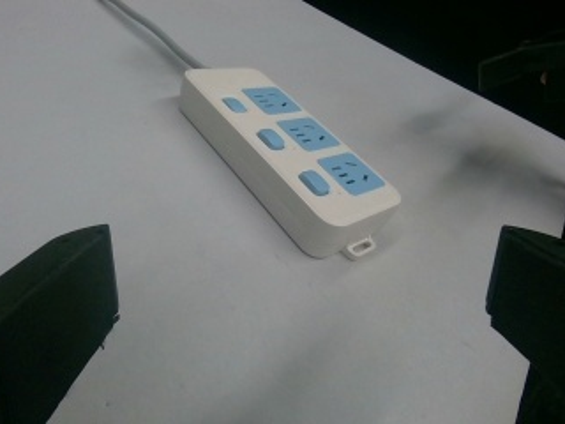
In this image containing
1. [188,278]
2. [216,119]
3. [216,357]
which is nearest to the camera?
[216,357]

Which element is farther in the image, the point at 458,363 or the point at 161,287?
the point at 458,363

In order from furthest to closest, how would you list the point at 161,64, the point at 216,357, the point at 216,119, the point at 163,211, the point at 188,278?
the point at 161,64, the point at 216,119, the point at 163,211, the point at 188,278, the point at 216,357

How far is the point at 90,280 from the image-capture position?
0.075 metres

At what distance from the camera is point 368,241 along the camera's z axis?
0.234 meters

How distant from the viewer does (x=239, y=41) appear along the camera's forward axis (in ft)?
1.358

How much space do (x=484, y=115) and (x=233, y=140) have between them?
0.380 metres

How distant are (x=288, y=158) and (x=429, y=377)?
0.137 metres

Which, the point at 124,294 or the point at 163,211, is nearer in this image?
the point at 124,294

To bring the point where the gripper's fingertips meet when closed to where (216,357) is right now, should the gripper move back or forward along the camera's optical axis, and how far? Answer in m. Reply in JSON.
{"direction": "forward", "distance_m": 0.045}

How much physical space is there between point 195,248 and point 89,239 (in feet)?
0.396

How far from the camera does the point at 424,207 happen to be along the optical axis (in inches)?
11.51

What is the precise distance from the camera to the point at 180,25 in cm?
39.8

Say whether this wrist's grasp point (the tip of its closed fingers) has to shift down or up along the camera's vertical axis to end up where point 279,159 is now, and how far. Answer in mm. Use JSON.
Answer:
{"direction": "up", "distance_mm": 38}

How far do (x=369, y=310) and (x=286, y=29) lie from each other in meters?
0.406

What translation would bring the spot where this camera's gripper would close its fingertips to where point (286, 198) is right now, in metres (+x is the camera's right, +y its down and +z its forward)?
(-0.003, -0.015, 0.101)

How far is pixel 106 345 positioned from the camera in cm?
14.8

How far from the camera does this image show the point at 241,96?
0.268 metres

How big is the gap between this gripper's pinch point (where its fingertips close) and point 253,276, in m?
0.087

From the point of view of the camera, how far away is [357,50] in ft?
1.696

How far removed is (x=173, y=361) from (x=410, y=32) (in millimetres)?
648

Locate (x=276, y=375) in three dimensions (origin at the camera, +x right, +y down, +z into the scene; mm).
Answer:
(-3, 69, 161)

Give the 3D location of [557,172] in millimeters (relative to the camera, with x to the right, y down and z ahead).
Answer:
(297, -43, 425)

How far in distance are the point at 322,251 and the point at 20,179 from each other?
163 mm

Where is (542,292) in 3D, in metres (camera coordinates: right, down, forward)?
(0.049, 0.015, 0.074)

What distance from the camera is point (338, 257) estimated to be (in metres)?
0.224

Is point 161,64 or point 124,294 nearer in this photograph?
point 124,294
